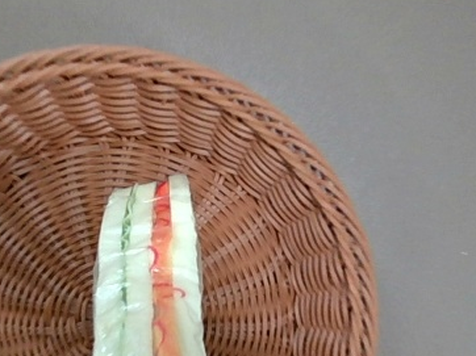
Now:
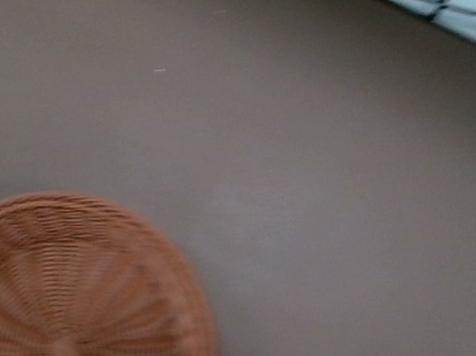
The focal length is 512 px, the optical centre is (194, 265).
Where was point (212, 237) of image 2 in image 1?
[388, 217]
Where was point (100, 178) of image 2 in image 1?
[251, 64]
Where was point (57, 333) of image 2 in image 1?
hidden
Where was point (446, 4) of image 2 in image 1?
out of view
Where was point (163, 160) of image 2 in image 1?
[358, 72]
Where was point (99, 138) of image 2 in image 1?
out of view
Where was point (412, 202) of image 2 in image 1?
out of view
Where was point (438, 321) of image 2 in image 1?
out of view
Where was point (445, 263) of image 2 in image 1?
out of view
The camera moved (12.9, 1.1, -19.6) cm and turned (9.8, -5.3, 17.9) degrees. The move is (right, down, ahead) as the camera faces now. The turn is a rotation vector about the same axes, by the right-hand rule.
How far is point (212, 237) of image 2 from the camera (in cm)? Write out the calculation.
Same point in image 1: (388, 217)
Lens distortion: small
Without the rotation = (388, 217) rotated by (-9.8, 5.3, -17.9) degrees = (429, 237)
Disparity in x = 429 - 212 = 217 px
Pixels from centre = 429 - 194 = 235 px
Depth = (focal length * move right - pixels from centre * move ahead) / disparity = (512 * 12.9 - 235 * (-19.6)) / 217 = (6604.8 - (-4606)) / 217 = 11210.8 / 217 = 51.7 cm
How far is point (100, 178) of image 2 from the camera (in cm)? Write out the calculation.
Same point in image 1: (251, 64)
Lens distortion: small
Without the rotation = (251, 64) rotated by (-9.8, 5.3, -17.9) degrees = (246, 143)
Disparity in x = 246 - 100 = 146 px
Pixels from centre = 246 - 194 = 52 px
Depth = (focal length * move right - pixels from centre * move ahead) / disparity = (512 * 12.9 - 52 * (-19.6)) / 146 = (6604.8 - (-1019.2)) / 146 = 7624 / 146 = 52.2 cm
